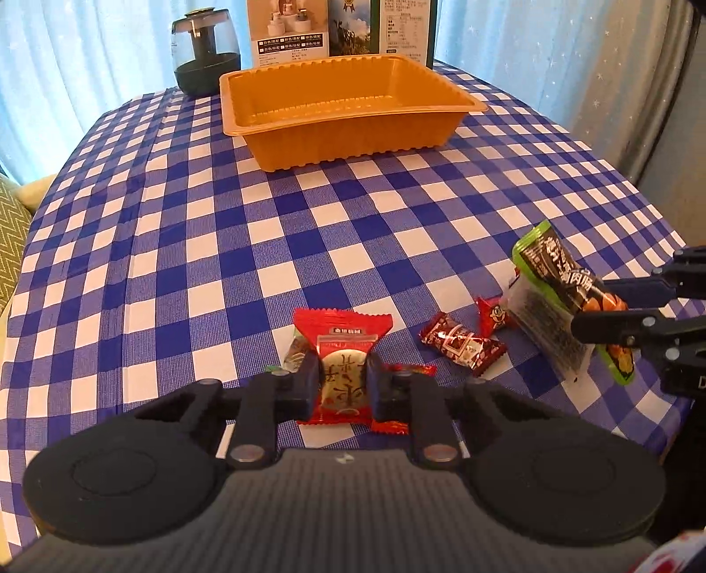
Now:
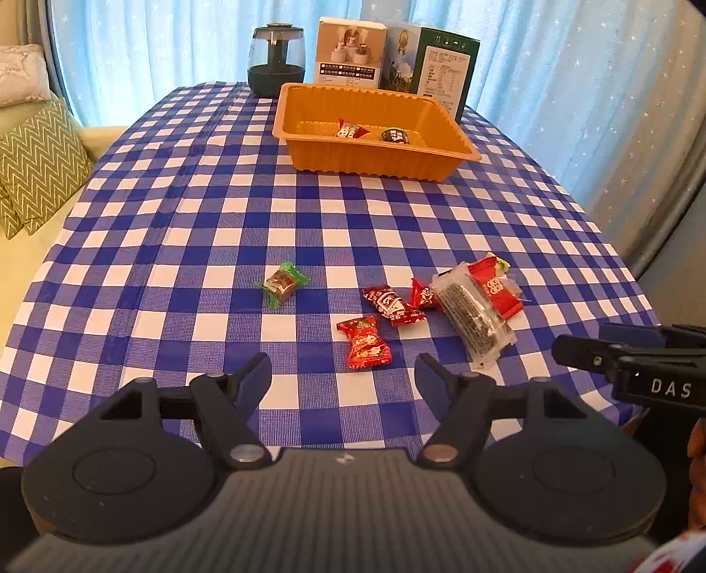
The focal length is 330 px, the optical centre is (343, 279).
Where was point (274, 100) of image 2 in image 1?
[213, 97]
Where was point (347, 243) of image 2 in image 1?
[369, 264]
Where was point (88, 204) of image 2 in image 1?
[27, 294]
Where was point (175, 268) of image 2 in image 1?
[151, 365]
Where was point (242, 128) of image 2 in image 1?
[184, 139]
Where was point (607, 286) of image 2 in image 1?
[645, 232]
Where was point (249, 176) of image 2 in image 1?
[209, 200]
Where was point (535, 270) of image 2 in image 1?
[581, 235]
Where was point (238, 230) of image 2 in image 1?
[217, 284]
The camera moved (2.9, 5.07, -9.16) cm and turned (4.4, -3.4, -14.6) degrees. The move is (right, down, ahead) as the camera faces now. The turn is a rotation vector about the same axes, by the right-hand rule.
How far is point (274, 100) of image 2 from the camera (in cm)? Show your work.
In image 1: (213, 97)
Lens distortion: too large to triangulate
Depth ≈ 61.1 cm
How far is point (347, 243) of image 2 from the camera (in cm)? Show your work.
In image 1: (369, 264)
Lens distortion: small
Without the rotation = (369, 264) rotated by (-4.4, 3.4, 14.6) degrees = (388, 299)
Disparity in y = 299 - 243 = 56 px
Pixels from centre = 299 - 279 = 20 px
Depth = (focal length · move down - pixels from centre · move ahead) / disparity = (330 · 5.07 - 20 · (-9.16)) / 56 = (1673.1 - (-183.2)) / 56 = 1856.3 / 56 = 33.1 cm
